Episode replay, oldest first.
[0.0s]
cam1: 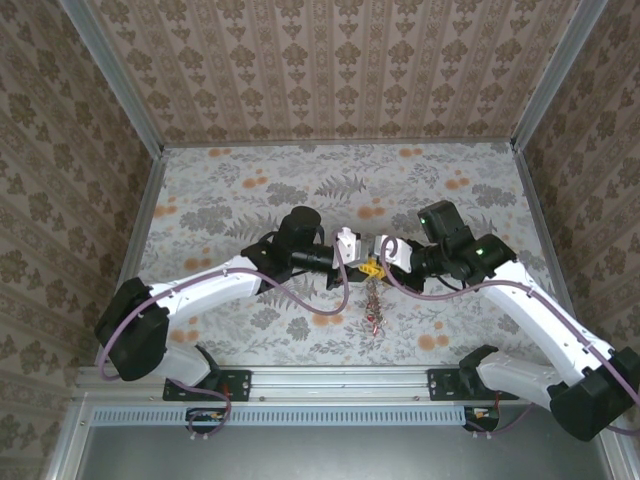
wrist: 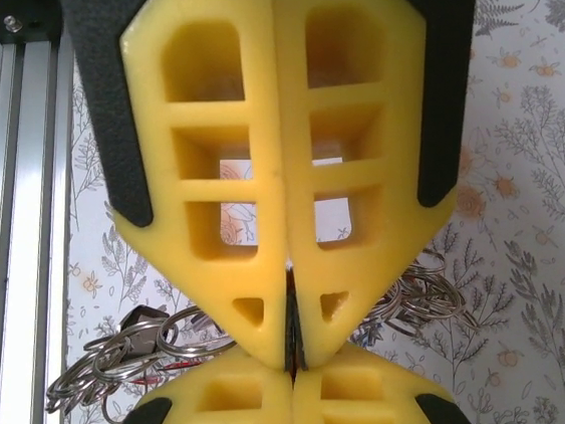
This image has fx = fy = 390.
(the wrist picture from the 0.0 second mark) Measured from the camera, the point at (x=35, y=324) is 276 millimeters away.
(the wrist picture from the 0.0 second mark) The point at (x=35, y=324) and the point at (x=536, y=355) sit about 359 millimeters from each other.
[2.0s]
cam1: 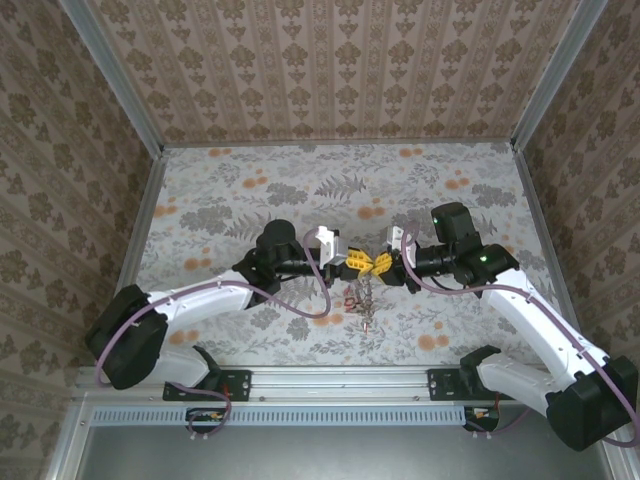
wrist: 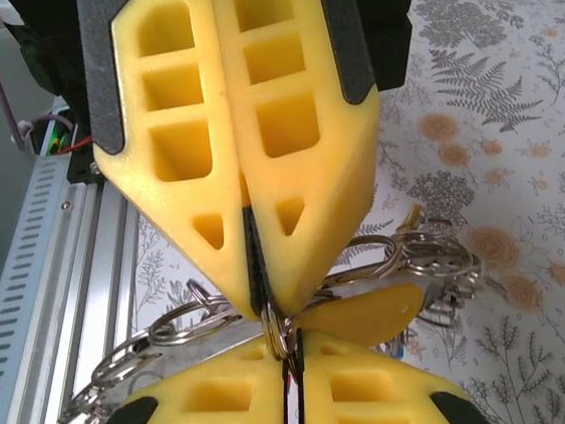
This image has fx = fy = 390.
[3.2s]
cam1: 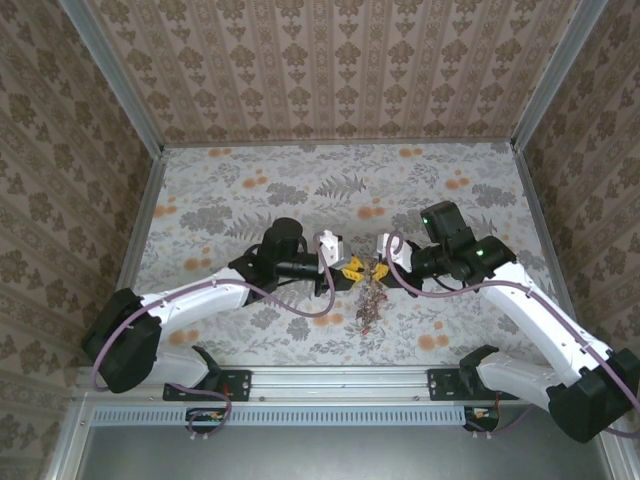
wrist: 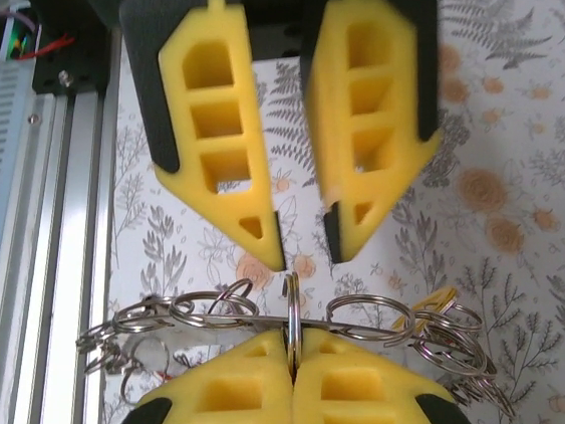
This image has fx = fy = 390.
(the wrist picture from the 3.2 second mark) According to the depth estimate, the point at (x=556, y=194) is 320 millimeters from the camera.
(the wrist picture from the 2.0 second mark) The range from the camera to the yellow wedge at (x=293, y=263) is 64 millimeters.
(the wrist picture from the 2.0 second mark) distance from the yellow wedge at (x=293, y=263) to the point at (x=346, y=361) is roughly 25 millimeters
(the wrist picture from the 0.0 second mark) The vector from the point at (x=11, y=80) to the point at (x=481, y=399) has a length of 451 millimeters.
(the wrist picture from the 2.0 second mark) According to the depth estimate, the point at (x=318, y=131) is 66 millimeters from the camera.
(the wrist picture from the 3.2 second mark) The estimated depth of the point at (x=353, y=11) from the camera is 84 millimeters.
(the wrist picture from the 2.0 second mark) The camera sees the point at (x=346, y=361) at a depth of 74 millimeters.
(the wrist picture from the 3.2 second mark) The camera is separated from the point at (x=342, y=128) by 90 millimeters.
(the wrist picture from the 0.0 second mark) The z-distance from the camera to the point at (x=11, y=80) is 336 millimeters.
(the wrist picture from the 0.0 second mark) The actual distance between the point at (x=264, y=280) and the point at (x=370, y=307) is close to 20 millimeters.
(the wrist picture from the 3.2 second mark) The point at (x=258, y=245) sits 95 millimeters from the camera.
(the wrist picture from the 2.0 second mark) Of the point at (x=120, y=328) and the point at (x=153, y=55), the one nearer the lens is the point at (x=153, y=55).
